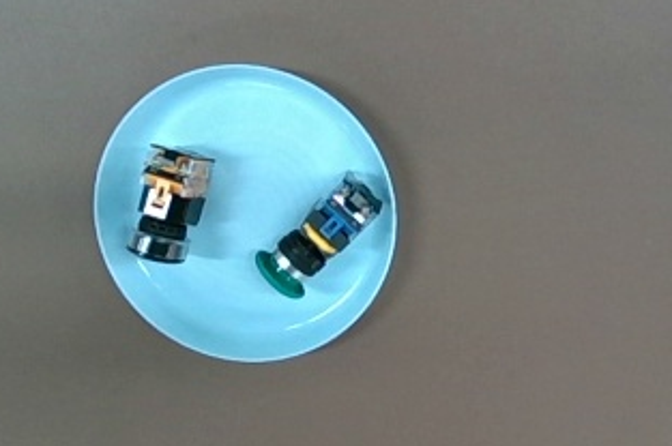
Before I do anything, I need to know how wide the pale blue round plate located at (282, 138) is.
My estimate is 18.6 cm.
